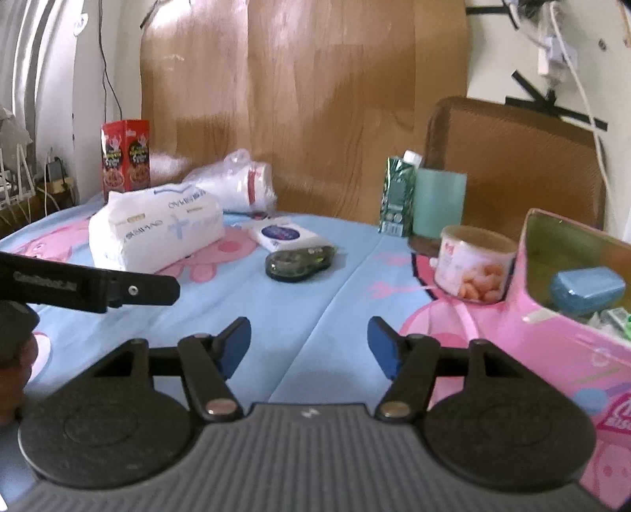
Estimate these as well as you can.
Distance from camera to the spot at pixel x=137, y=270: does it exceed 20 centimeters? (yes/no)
yes
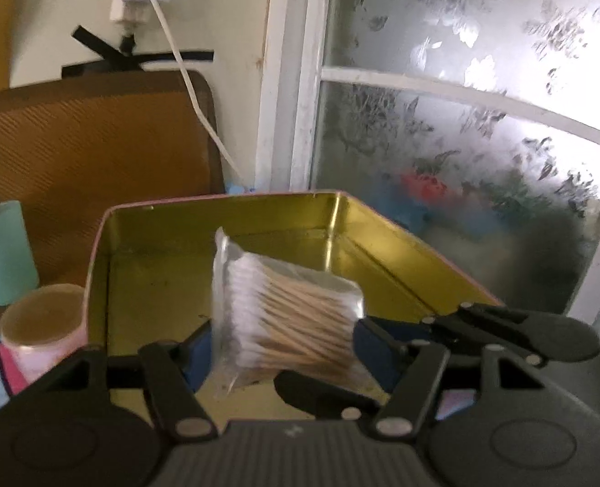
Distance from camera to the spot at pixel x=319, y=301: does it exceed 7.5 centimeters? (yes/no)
yes
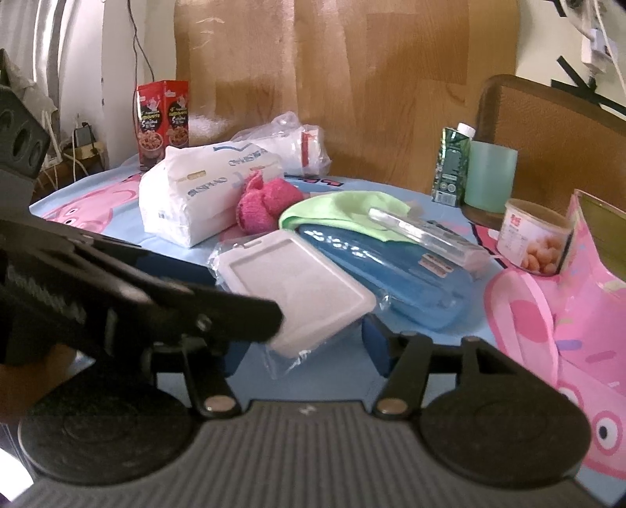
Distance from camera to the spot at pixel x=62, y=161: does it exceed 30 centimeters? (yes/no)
yes
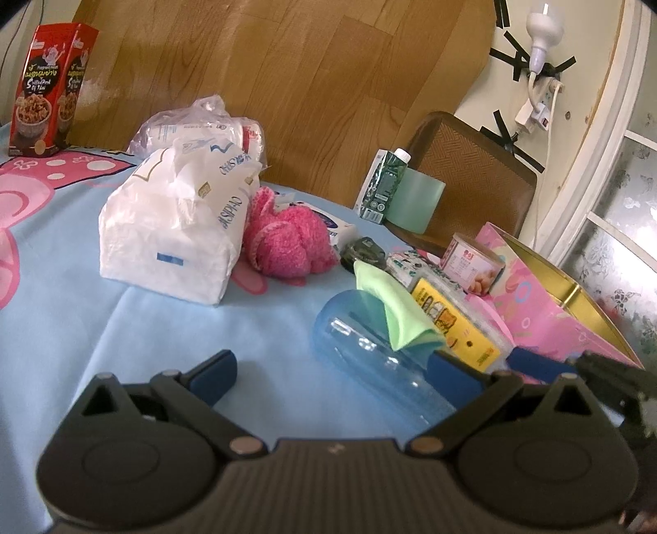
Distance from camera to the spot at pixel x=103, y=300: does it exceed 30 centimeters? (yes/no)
no
